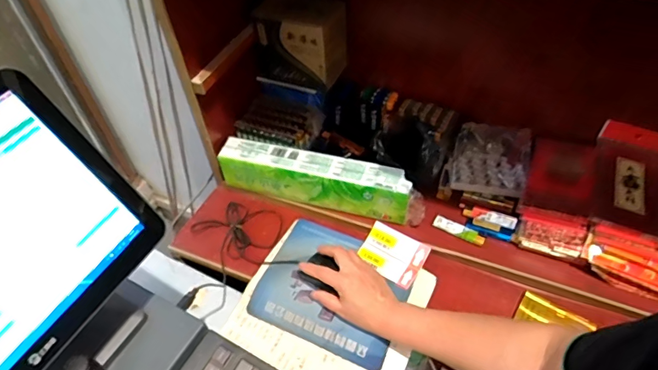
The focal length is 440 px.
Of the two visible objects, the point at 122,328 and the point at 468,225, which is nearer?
the point at 122,328

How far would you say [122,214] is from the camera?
0.420 meters

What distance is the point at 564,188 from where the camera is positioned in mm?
663

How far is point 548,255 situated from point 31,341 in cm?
63.5

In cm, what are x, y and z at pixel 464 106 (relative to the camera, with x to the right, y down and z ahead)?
(27.4, -15.8, 88.9)

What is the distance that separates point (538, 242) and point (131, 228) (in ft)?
1.770

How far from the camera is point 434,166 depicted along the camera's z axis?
0.724 meters

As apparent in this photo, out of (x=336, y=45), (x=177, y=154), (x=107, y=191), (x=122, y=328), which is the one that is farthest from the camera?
(x=177, y=154)

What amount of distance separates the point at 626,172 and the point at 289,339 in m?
0.550

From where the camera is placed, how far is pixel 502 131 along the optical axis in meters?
0.723

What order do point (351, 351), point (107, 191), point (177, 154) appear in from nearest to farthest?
point (107, 191) < point (351, 351) < point (177, 154)

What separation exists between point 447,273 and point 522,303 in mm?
108

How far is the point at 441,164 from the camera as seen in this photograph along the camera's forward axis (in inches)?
29.88

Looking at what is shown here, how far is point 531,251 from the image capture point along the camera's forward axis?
657 mm

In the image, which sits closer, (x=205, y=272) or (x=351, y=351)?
(x=351, y=351)

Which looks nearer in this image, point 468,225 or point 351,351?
point 351,351

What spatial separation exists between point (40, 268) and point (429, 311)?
424 millimetres

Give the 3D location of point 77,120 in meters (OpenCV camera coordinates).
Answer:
(-0.549, -0.140, 0.948)

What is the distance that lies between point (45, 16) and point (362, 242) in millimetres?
692

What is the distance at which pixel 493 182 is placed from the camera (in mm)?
725

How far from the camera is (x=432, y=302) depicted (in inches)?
24.97

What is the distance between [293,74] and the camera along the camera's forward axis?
2.499 ft

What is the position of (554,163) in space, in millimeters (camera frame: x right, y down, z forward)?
(357, -35, 701)
